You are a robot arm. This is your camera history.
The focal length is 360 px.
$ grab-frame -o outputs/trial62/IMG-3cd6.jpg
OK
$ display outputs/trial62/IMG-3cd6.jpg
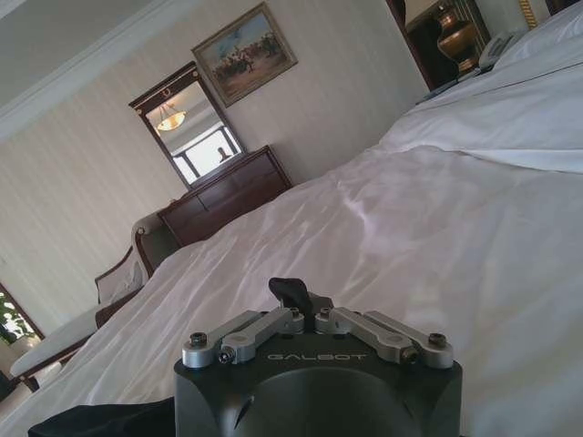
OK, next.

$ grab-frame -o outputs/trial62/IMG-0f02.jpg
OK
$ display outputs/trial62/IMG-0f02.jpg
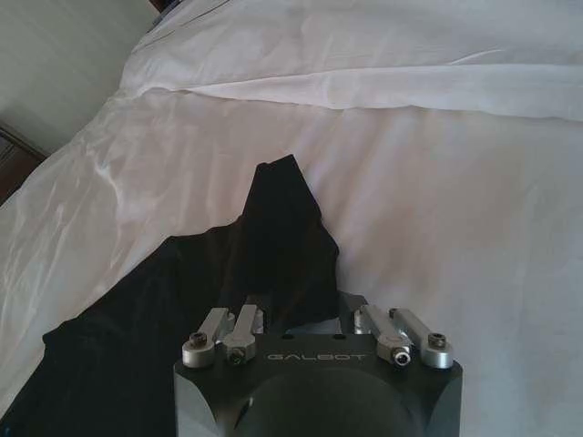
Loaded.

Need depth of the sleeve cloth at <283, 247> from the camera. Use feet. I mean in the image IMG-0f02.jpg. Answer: 0.9 ft
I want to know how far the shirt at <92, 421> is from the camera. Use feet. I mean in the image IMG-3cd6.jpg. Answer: 1.3 ft
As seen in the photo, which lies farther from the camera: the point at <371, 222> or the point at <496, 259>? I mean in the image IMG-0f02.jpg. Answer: the point at <371, 222>
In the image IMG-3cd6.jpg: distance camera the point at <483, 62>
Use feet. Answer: 6.0 ft
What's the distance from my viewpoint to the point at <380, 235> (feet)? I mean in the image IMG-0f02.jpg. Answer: 0.8 ft
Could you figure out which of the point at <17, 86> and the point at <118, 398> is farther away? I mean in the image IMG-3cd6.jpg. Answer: the point at <17, 86>
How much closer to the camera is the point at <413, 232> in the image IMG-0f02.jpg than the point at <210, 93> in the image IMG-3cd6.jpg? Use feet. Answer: 10.2 ft
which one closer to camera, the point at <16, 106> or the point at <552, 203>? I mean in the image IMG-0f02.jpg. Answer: the point at <552, 203>
